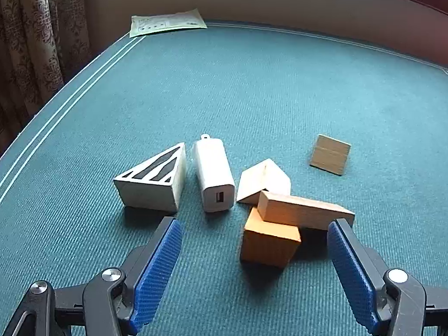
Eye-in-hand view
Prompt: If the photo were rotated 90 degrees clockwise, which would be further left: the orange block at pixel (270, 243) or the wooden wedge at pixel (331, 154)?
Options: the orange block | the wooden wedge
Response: the orange block

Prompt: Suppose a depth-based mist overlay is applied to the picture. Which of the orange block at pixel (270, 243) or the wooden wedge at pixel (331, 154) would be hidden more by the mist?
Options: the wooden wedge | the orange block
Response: the wooden wedge

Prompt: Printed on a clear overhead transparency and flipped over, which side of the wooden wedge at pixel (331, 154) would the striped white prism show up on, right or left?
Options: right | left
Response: right

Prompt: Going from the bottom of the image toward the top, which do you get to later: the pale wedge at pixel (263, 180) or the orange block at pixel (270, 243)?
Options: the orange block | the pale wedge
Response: the pale wedge

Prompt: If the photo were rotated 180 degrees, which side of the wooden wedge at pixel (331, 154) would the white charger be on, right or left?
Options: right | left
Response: right

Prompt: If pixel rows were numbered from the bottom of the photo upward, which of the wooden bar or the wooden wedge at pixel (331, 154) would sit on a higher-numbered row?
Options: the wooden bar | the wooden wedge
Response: the wooden wedge

